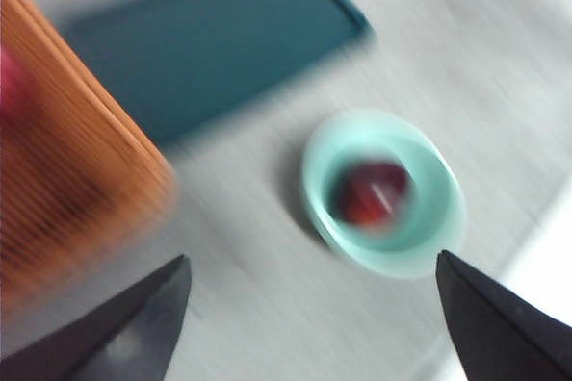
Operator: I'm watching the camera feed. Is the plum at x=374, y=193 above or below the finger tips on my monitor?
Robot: above
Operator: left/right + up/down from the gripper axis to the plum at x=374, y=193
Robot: right 4.2 centimeters / down 6.4 centimeters
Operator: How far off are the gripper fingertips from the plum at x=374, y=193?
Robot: 20.0 centimeters
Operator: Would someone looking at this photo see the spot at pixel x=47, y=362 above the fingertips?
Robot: no
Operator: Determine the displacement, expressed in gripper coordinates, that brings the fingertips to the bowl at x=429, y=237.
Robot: right 8.7 centimeters / down 10.3 centimeters / forward 19.0 centimeters
